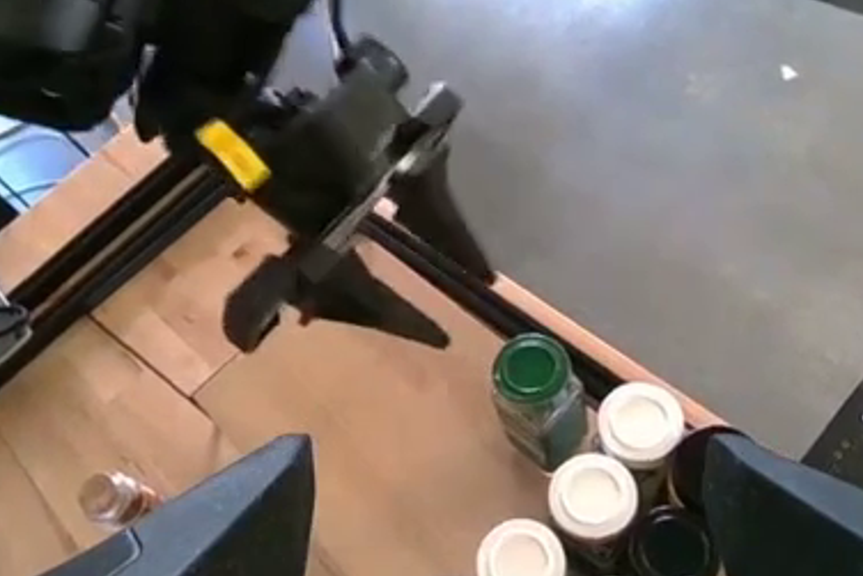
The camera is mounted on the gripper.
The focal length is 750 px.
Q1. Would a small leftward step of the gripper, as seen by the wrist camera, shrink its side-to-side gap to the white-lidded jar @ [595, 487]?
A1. no

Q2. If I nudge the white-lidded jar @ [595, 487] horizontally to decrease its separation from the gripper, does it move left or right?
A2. left

